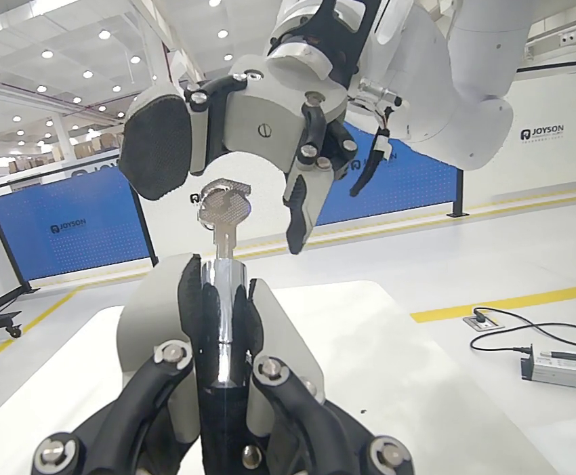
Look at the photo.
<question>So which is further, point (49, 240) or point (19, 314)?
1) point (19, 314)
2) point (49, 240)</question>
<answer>2) point (49, 240)</answer>
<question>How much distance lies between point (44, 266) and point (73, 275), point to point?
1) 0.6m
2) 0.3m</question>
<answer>2) 0.3m</answer>
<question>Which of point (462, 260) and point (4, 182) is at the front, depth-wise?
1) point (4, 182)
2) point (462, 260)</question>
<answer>2) point (462, 260)</answer>
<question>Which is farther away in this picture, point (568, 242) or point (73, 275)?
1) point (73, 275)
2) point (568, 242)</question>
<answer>1) point (73, 275)</answer>
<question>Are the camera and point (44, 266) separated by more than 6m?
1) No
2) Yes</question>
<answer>1) No</answer>
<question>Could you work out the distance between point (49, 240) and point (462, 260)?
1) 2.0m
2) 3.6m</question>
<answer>2) 3.6m</answer>
